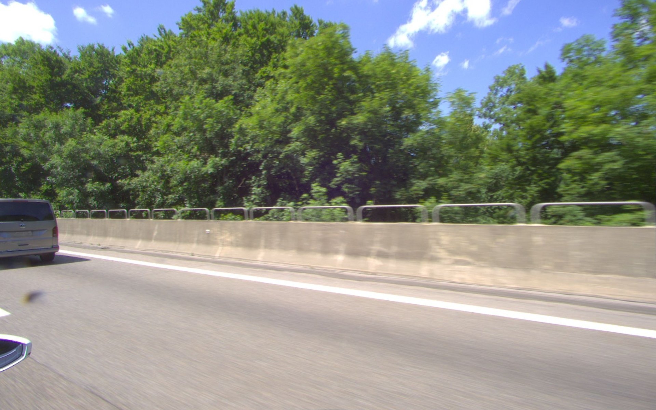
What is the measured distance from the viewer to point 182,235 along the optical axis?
40.2 feet

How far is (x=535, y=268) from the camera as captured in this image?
20.6 ft

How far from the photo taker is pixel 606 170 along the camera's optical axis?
10.0m

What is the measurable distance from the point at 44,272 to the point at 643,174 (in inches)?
657

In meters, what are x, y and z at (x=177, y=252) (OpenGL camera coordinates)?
(-5.42, -1.44, -12.08)

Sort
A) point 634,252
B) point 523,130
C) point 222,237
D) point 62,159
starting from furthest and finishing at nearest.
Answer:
1. point 62,159
2. point 523,130
3. point 222,237
4. point 634,252

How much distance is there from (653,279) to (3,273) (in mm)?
13952

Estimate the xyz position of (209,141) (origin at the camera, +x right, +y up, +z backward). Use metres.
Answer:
(-7.65, 4.33, -21.64)

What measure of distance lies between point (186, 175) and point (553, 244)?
19.0 metres

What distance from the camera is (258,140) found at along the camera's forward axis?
20091 mm

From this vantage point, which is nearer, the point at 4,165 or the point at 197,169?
the point at 197,169

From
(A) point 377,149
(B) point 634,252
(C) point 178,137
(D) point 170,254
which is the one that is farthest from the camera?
(C) point 178,137

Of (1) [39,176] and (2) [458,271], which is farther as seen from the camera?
(1) [39,176]

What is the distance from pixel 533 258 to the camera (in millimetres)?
6311

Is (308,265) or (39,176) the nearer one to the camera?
(308,265)

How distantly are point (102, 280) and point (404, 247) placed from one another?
6809 millimetres

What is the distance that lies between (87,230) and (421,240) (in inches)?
666

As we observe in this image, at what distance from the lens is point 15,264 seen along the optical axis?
33.0 feet

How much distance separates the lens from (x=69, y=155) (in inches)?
1054

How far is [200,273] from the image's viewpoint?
27.3 feet

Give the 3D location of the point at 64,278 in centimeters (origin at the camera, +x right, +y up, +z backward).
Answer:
(-617, -152, -785)

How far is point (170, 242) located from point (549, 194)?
63.2 ft

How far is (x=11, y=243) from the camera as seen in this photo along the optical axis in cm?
923
